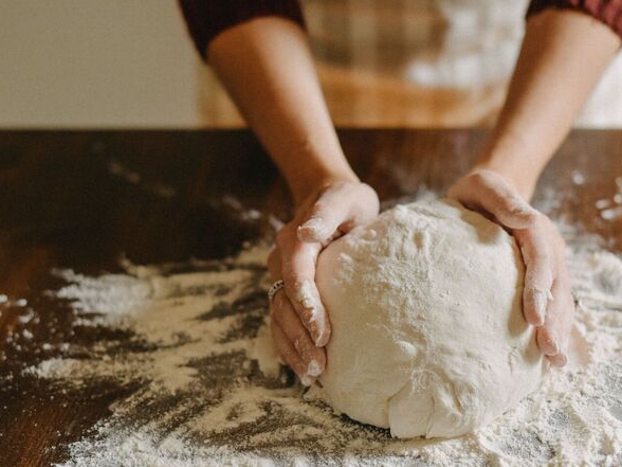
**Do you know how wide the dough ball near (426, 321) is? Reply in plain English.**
The dough ball near (426, 321) has a width of 0.22 m.

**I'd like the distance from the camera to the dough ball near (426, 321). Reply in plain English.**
The distance from the camera to the dough ball near (426, 321) is 1.29 m.

